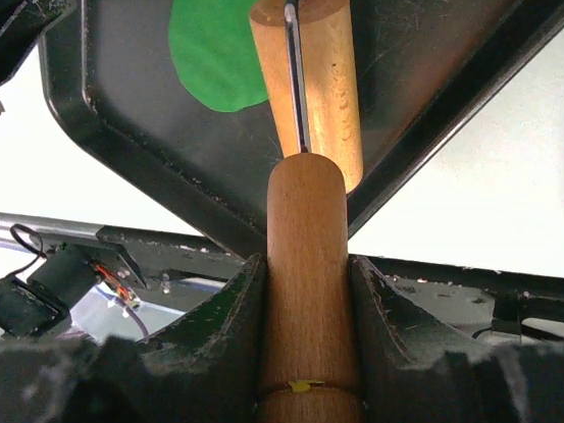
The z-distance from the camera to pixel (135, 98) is 327 millimeters.
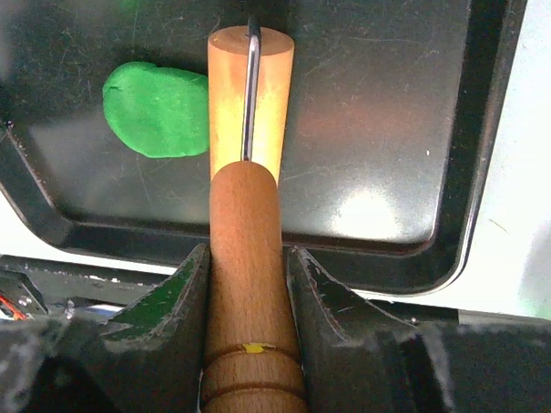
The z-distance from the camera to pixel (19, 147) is 297 millimeters.
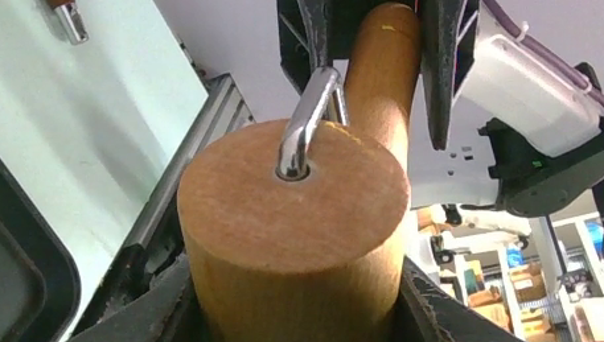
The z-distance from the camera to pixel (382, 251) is 89 millimeters.
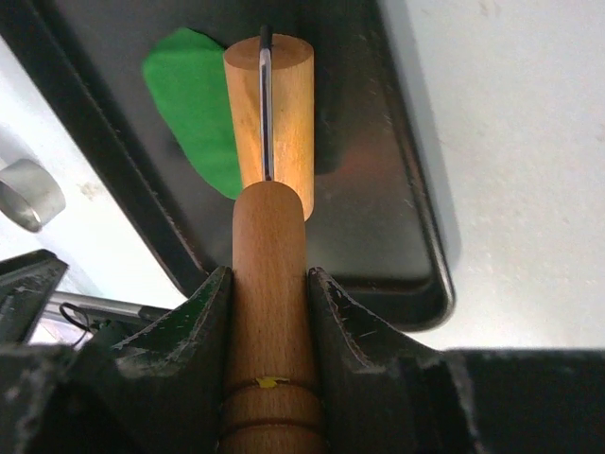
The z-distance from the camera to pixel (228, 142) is 259 millimeters.
